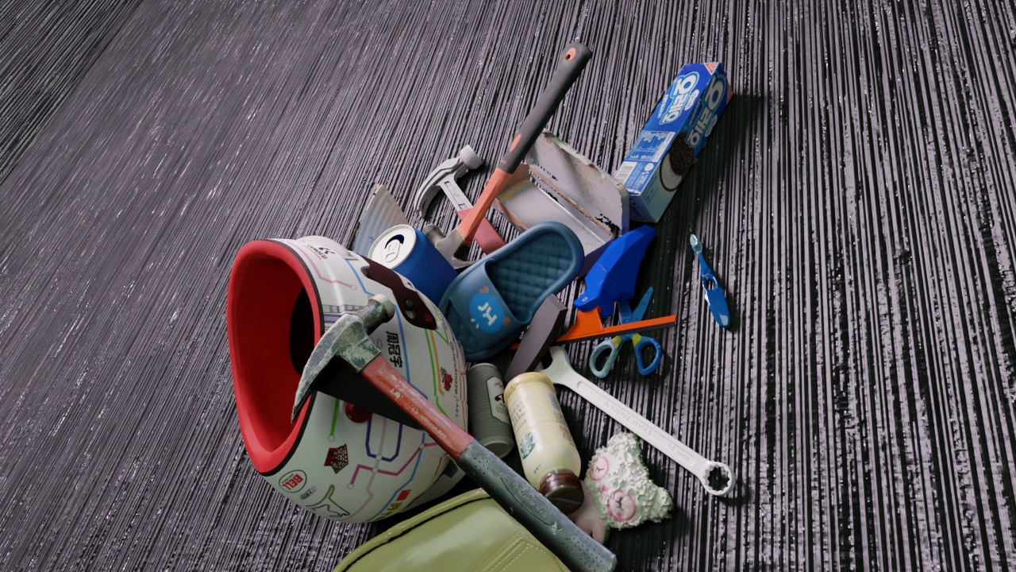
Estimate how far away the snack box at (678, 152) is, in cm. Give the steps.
Opposite edges: (721, 63), (629, 214)
Real size ~ 22.2 cm
Size in pixels = sqrt((721 - 629)**2 + (214 - 63)**2) = 177 px
Focal length ~ 730 px
Depth = focal length * real size / size in pixels = 730 * 22.2 / 177 = 91.6 cm
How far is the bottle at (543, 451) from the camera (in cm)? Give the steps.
Opposite edges: (526, 372), (565, 514)
Real size ~ 14.8 cm
Size in pixels = sqrt((565 - 526)**2 + (514 - 372)**2) = 147 px
Depth = focal length * real size / size in pixels = 730 * 14.8 / 147 = 73.5 cm
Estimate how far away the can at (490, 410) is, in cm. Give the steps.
Opposite edges: (482, 362), (499, 457)
Real size ~ 10.8 cm
Size in pixels = sqrt((499 - 482)**2 + (457 - 362)**2) = 97 px
Depth = focal length * real size / size in pixels = 730 * 10.8 / 97 = 81.3 cm
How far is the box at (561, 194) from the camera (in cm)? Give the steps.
Opposite edges: (526, 155), (626, 232)
Real size ~ 15.9 cm
Size in pixels = sqrt((626 - 526)**2 + (232 - 155)**2) = 126 px
Depth = focal length * real size / size in pixels = 730 * 15.9 / 126 = 92.1 cm
